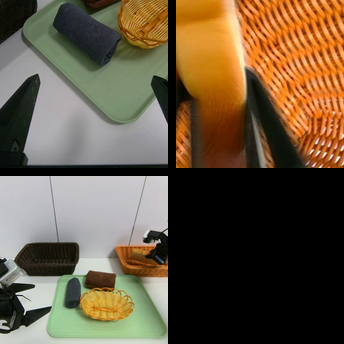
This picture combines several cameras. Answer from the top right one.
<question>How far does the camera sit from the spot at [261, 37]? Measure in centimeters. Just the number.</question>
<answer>25</answer>
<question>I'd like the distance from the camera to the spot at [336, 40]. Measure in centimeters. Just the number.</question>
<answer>23</answer>
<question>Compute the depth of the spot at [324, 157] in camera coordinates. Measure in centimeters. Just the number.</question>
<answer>26</answer>
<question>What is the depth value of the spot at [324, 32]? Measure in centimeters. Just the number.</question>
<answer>23</answer>
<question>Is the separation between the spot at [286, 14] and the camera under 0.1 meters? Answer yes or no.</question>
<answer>No.</answer>
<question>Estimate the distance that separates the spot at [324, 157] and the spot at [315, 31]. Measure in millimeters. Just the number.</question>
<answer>104</answer>
